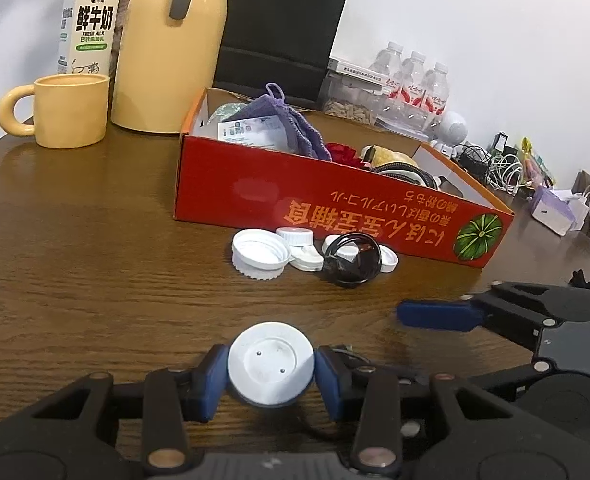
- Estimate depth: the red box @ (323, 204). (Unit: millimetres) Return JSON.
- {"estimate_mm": 283}
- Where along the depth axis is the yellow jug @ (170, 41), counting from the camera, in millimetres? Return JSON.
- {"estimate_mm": 373}
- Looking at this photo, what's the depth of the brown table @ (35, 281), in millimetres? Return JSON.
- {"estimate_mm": 176}
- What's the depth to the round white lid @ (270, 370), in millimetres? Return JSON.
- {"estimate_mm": 142}
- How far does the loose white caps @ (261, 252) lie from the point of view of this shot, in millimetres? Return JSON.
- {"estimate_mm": 240}
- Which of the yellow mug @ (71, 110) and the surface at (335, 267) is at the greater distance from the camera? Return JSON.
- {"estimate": "yellow mug @ (71, 110)"}
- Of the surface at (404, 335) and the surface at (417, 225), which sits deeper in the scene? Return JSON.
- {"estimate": "surface at (417, 225)"}
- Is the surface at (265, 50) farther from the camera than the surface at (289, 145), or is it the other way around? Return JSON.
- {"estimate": "surface at (265, 50)"}
